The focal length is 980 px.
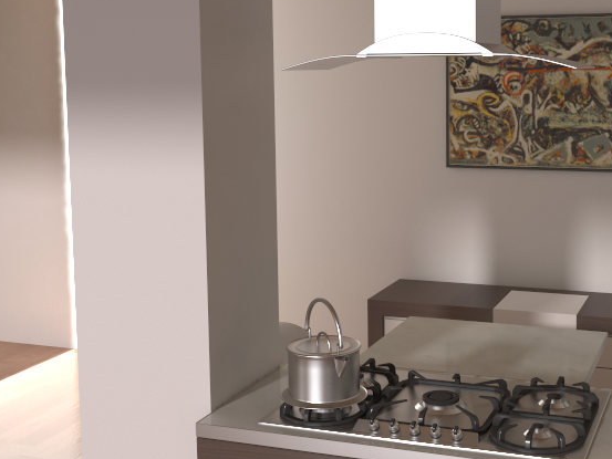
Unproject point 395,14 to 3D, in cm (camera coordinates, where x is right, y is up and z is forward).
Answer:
(21, 50, 227)

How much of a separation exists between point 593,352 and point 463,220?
6.15ft

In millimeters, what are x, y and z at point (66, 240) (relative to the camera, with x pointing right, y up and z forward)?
(-1493, -63, 6350)

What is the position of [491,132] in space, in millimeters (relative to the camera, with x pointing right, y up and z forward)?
(978, 512, 5093)

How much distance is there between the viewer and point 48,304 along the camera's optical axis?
21.3 feet

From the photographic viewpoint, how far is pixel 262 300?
280cm

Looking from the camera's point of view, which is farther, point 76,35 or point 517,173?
point 517,173

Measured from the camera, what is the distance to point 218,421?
2499 millimetres

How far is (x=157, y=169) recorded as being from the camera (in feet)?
8.26

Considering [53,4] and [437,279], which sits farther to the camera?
[53,4]

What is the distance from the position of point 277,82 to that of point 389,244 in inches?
44.2

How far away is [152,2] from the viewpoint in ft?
8.03

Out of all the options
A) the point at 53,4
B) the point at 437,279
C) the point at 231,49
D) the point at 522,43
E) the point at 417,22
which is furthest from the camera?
the point at 53,4

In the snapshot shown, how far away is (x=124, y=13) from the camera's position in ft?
8.15

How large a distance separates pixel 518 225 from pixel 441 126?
2.20 ft

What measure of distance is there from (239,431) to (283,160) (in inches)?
131

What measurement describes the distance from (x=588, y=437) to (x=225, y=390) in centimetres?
94

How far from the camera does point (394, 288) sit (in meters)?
5.20

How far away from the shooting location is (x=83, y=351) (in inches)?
106

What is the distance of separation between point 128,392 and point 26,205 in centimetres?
404

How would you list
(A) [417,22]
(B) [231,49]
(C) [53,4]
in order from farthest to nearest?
(C) [53,4] → (B) [231,49] → (A) [417,22]

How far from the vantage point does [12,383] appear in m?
5.81

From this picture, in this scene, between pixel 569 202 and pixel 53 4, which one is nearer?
pixel 569 202
